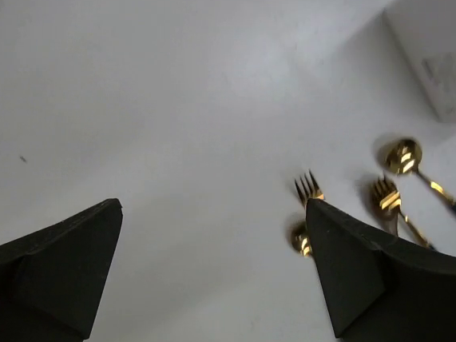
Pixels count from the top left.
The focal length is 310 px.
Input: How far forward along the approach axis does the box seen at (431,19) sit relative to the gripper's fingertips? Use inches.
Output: ~7.1 in.
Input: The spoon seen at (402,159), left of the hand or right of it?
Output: Right.
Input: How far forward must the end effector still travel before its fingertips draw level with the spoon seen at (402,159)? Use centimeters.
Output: ~13.8 cm.
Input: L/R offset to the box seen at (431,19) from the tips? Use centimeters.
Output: Right by 18.1 cm.
